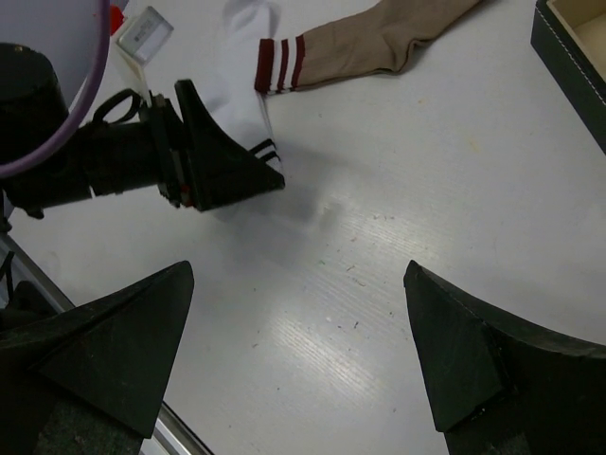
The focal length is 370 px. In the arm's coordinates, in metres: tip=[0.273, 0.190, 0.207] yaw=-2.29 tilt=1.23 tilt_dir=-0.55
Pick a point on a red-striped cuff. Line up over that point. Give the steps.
Red-striped cuff: pixel (280, 57)
Where the gripper would land: (409, 311)
Offset right in the image ≈ -0.128 m
Offset up in the image ≈ 0.309 m
Image right, in the arm's axes = (cos(yaw), sin(yaw)) = (cos(-2.29), sin(-2.29)) = (-0.659, -0.752)
Image up, in the arm's axes = (-sin(yaw), cos(yaw)) = (0.752, -0.659)
Move = offset right × image right + offset up × image up = -0.128 × (-0.659, -0.752) + 0.309 × (0.752, -0.659) = (0.317, -0.107) m
Target = tip + move = (0.273, 0.190) + (0.317, -0.107) = (0.590, 0.083) m
Length of the move = √(0.317² + (-0.107)²) = 0.335 m
Lined up already (within 0.02 m)? 0.335 ≥ 0.02, so no
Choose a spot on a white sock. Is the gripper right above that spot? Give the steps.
White sock: pixel (230, 97)
Where the gripper would land: (409, 311)
Offset right in the image ≈ -0.204 m
Offset up in the image ≈ 0.277 m
Image right, in the arm's axes = (cos(yaw), sin(yaw)) = (cos(-2.29), sin(-2.29)) = (-0.659, -0.752)
Image up, in the arm's axes = (-sin(yaw), cos(yaw)) = (0.752, -0.659)
Move = offset right × image right + offset up × image up = -0.204 × (-0.659, -0.752) + 0.277 × (0.752, -0.659) = (0.343, -0.029) m
Target = tip + move = (0.273, 0.190) + (0.343, -0.029) = (0.616, 0.161) m
Length of the move = √(0.343² + (-0.029)²) = 0.344 m
Lined up (within 0.02 m)? 0.344 ≥ 0.02, so no
